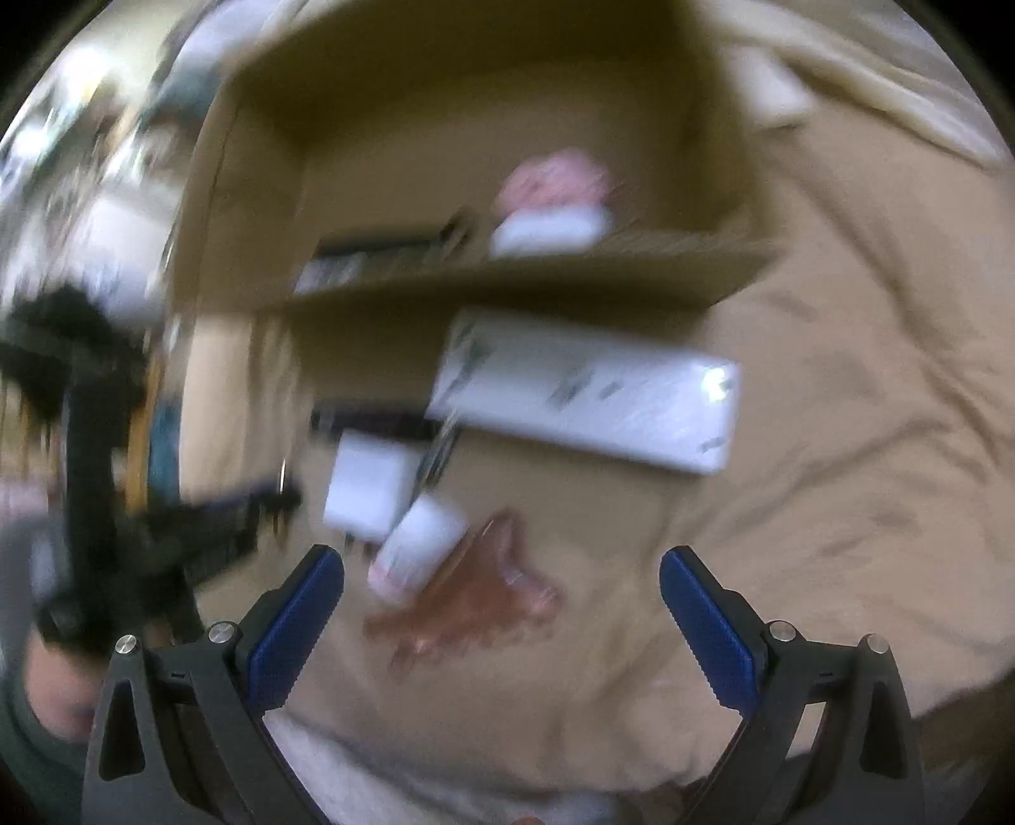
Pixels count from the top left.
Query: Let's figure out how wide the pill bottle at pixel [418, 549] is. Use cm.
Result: 2.7 centimetres
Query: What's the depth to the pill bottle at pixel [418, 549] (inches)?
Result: That's 6.4 inches.
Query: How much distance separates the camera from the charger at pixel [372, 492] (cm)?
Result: About 17.8 centimetres from the camera.
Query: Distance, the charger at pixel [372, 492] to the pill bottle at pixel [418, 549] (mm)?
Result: My estimate is 37 millimetres.
